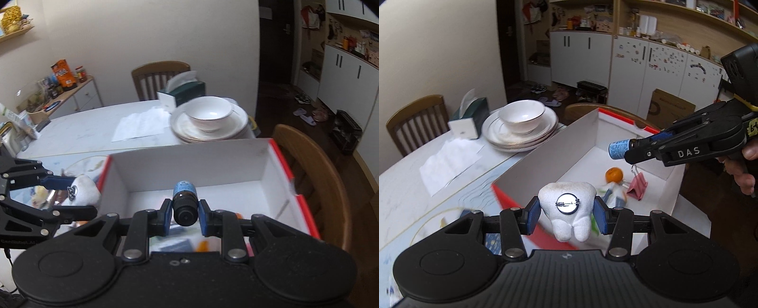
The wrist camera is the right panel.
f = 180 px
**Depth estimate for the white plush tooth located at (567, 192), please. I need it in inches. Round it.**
5

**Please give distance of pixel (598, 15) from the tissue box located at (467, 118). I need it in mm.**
2281

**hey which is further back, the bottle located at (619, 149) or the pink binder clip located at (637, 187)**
pink binder clip

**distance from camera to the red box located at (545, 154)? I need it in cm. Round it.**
30

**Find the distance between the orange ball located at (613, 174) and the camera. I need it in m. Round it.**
0.34

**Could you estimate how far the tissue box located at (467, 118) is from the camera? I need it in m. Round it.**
0.43

